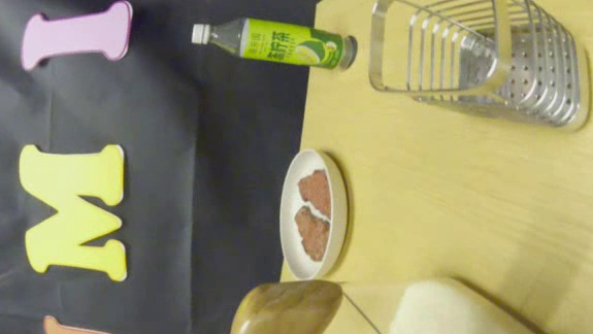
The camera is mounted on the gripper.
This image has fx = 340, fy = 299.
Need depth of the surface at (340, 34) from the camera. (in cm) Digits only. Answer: 46.8
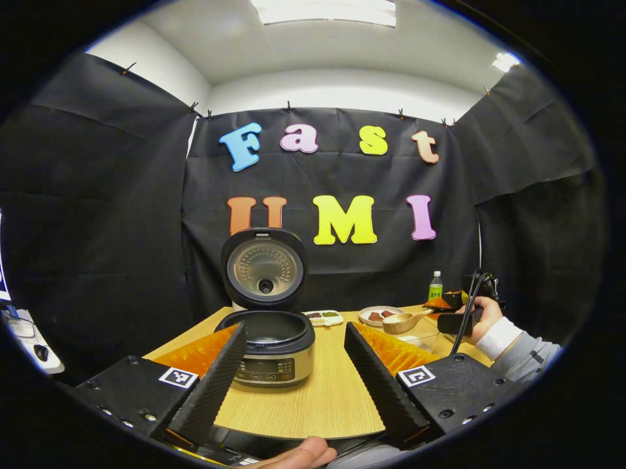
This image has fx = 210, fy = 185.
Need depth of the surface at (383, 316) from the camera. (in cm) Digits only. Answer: 74.4
